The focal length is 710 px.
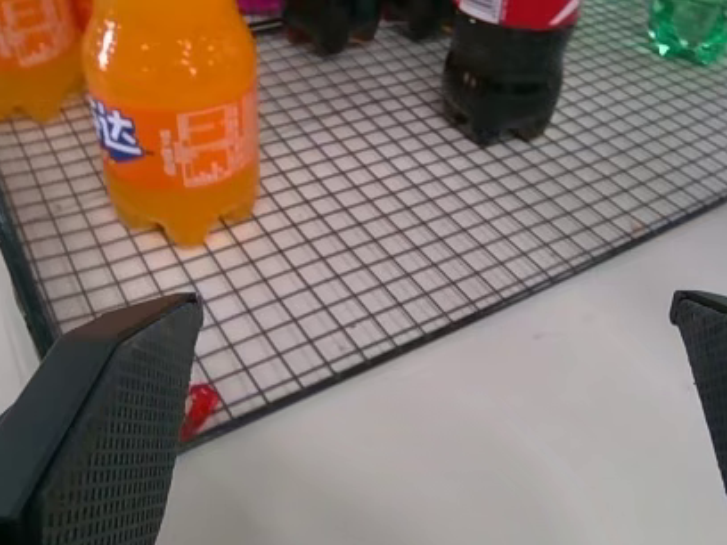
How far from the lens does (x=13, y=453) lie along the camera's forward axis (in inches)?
2.51

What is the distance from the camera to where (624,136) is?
13.98 inches

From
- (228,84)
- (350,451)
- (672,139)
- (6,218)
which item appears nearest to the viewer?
(6,218)

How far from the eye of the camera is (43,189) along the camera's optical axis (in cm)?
29.2

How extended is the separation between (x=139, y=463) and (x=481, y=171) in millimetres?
264

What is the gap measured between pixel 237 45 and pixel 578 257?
0.155 meters

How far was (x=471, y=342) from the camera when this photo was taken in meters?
0.243

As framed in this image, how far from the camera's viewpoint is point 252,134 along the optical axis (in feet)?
0.883

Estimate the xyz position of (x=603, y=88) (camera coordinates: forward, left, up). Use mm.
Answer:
(392, -137, 106)

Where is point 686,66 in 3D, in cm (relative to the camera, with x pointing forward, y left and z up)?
(42.2, -20.0, 12.8)

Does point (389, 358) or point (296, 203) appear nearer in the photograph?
point (389, 358)

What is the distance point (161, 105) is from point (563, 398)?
0.169 meters

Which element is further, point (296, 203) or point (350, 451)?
point (296, 203)

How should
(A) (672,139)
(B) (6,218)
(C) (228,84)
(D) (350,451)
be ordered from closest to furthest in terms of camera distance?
1. (B) (6,218)
2. (D) (350,451)
3. (C) (228,84)
4. (A) (672,139)

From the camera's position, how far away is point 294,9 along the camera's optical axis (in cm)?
39.2

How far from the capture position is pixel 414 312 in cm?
25.2

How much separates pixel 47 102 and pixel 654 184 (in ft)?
0.947

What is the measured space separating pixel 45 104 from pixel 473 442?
25.2 cm

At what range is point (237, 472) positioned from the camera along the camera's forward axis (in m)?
0.201

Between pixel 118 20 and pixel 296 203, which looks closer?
pixel 118 20

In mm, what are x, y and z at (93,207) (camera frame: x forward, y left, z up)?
(286, 111, 27)

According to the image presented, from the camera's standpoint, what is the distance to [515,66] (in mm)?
326

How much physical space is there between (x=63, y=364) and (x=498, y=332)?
0.623 ft
